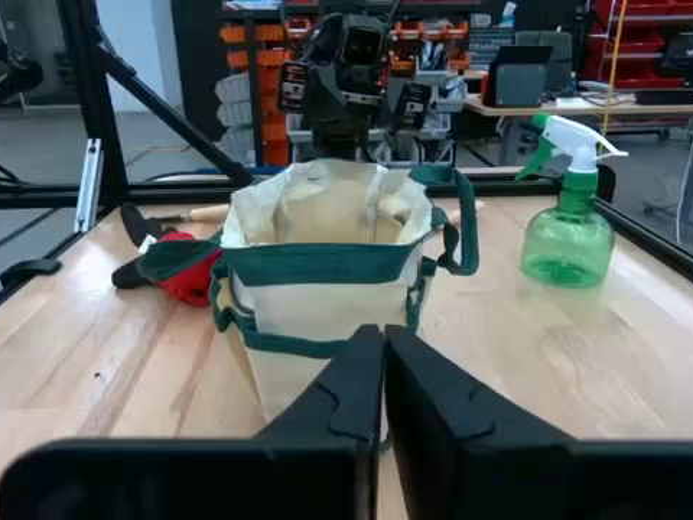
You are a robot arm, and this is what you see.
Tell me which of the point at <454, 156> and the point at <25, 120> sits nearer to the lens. the point at <454, 156>
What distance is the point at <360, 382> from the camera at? 75 millimeters
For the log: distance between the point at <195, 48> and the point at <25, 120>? 2869 millimeters
